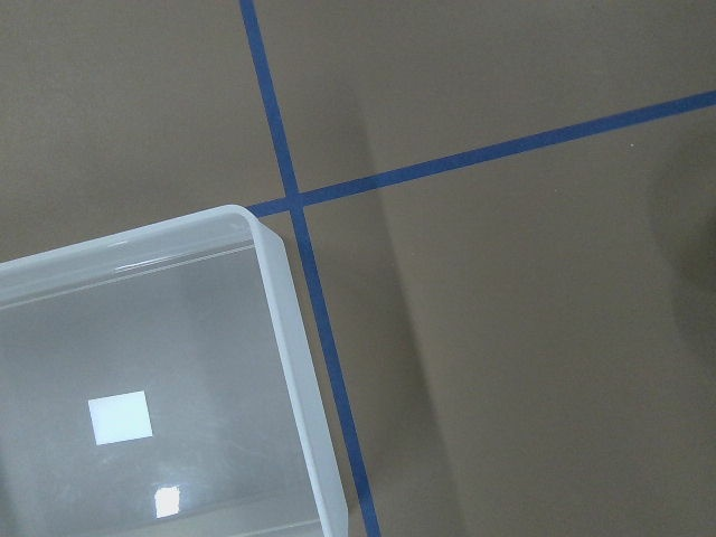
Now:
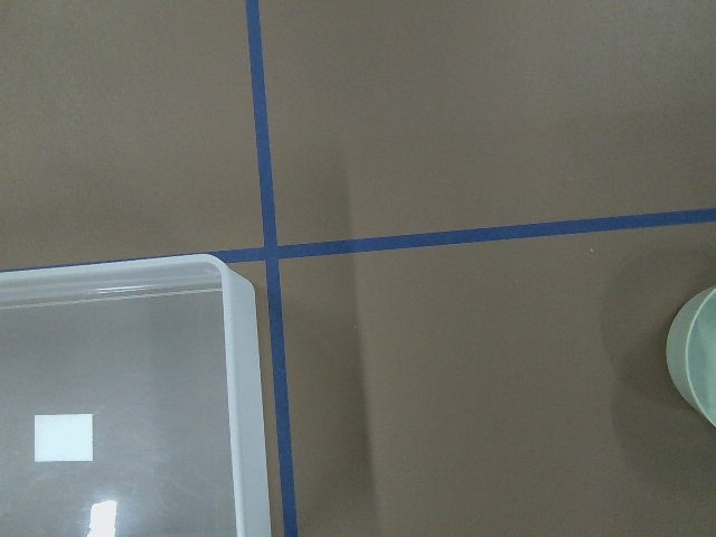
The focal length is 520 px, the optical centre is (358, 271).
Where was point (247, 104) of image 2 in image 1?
[244, 48]
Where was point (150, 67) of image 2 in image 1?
[136, 26]
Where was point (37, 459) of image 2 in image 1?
[98, 442]
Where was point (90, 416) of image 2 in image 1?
[142, 393]
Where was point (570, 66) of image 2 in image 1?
out of view
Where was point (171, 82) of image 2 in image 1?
[160, 38]
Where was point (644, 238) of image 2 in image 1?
[687, 124]
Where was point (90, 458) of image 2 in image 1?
[149, 433]
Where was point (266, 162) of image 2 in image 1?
[274, 107]
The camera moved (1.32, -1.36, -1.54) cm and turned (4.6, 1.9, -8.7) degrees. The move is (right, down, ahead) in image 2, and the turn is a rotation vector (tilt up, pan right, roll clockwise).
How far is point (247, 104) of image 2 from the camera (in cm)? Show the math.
In image 1: (244, 48)
Lens distortion: small
Corrected for the turn = (244, 48) rotated by (-4.6, -1.9, 8.7) degrees = (261, 79)
Parallax in y = 79 − 104 = -25 px
Pixels from centre = 79 − 271 = -192 px
Depth = (focal length × move down − pixels from centre × move ahead) / parallax = (520 × (-1.36) − (-192) × (-1.54)) / (-25) = (-707.2 − 295.68) / (-25) = -1002.88 / (-25) = 40.1 cm
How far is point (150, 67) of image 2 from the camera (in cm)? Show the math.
In image 1: (136, 26)
Lens distortion: small
Corrected for the turn = (136, 26) rotated by (-4.6, -1.9, 8.7) degrees = (160, 41)
Parallax in y = 41 − 67 = -26 px
Pixels from centre = 41 − 271 = -230 px
Depth = (focal length × move down − pixels from centre × move ahead) / parallax = (520 × (-1.36) − (-230) × (-1.54)) / (-26) = (-707.2 − 354.2) / (-26) = -1061.4 / (-26) = 40.8 cm
